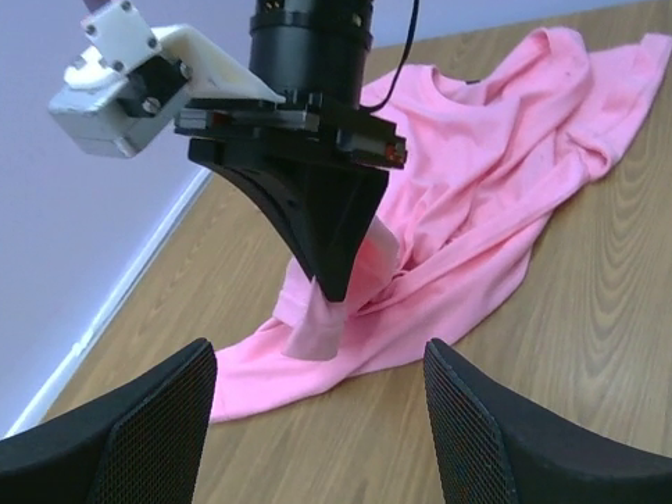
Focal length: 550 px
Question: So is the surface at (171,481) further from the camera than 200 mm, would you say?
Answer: no

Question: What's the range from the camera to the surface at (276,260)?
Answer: about 570 mm

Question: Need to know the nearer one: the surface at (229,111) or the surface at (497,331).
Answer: the surface at (229,111)

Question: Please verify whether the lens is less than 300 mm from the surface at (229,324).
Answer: no

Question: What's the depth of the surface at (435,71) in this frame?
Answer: about 653 mm

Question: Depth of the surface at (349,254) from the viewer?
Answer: about 301 mm

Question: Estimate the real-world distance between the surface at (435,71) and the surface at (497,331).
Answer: about 371 mm

